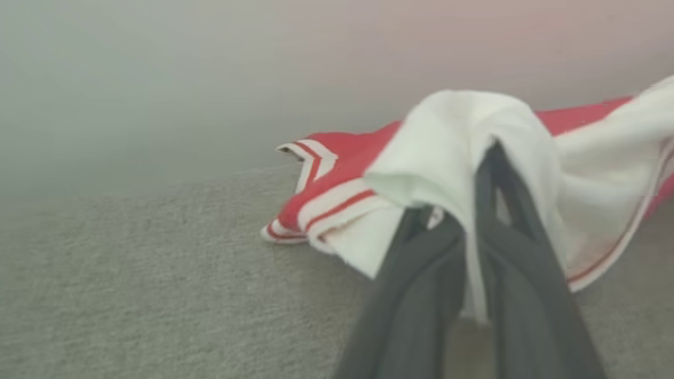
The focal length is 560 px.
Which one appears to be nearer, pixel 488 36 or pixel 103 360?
pixel 103 360

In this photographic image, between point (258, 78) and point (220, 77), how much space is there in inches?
0.88

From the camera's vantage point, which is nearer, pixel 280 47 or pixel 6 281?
pixel 6 281

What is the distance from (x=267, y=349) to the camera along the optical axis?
0.184 meters

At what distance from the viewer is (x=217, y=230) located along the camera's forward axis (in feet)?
0.756

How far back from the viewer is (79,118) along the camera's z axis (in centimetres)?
38.6

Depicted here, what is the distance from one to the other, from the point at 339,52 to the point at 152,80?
4.46 inches

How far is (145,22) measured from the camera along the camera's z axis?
0.354 metres

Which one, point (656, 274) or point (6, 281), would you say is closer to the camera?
point (656, 274)

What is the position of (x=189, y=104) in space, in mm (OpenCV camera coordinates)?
(-92, -55, 388)

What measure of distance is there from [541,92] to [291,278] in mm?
290

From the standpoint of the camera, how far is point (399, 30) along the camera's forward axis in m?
0.372

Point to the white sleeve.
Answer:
(642, 136)

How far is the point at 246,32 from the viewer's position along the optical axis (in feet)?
1.191

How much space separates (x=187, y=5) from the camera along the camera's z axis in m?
0.350

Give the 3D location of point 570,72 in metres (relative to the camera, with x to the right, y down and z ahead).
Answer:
(0.179, -0.090, 0.408)

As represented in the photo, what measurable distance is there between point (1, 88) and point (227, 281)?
0.792 ft

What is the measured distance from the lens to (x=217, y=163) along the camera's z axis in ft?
1.365
